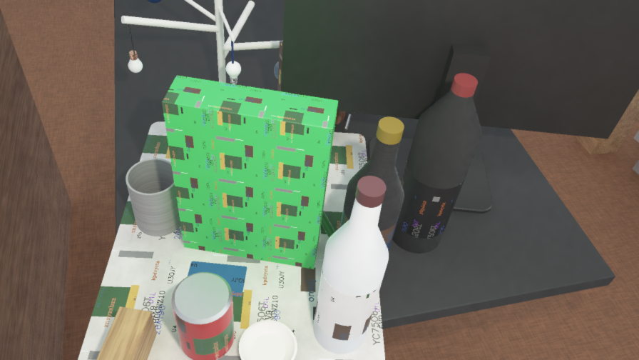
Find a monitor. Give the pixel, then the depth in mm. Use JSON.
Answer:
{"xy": [486, 40], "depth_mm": 810}

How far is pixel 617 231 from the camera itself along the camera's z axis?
6.601 feet

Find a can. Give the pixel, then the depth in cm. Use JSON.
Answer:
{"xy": [204, 316], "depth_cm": 66.6}

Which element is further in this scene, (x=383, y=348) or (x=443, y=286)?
(x=443, y=286)

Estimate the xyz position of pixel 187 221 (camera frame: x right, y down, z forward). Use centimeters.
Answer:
(-19.4, 6.0, 81.4)

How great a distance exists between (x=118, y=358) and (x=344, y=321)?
0.920 feet

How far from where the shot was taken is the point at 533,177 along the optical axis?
104.1 centimetres

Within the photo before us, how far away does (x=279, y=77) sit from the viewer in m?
0.974

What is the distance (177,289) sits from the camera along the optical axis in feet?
2.255

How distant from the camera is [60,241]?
1662 mm

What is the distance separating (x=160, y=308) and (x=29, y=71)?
1975 millimetres

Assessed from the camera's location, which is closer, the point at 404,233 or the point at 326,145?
the point at 326,145

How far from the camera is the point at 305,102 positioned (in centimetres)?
67.7

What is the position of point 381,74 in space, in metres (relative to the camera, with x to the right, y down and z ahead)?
(0.097, -0.164, 0.864)

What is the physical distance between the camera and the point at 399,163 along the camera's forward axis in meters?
1.022

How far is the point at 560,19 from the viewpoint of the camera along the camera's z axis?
0.779m

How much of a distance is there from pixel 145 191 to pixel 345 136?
39.4 centimetres

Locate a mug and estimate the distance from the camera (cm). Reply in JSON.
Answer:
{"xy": [154, 206], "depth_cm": 82.4}

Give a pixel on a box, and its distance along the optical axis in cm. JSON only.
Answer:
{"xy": [249, 168], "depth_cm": 71.7}

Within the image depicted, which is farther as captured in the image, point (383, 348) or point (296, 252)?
point (296, 252)

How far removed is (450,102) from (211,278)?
0.380m
